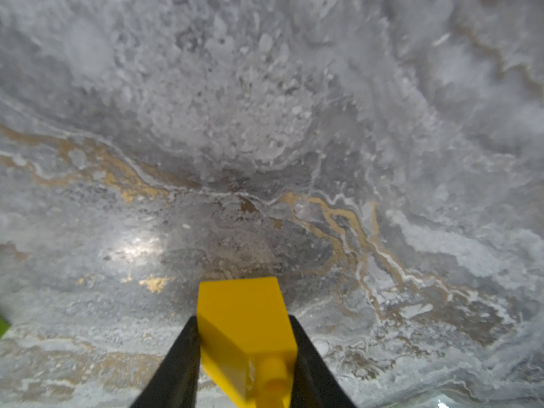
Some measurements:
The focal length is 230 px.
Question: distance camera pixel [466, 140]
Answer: 8.9 cm, roughly.

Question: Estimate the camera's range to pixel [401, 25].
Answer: Its depth is about 6.9 cm.

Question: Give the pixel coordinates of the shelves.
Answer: I can't tell, because I don't see any shelves.

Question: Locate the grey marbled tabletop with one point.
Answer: [246, 141]

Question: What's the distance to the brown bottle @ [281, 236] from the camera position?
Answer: I'd need a view that shows the brown bottle, and this one doesn't.

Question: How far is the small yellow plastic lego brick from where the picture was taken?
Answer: I'd estimate 8.3 cm.

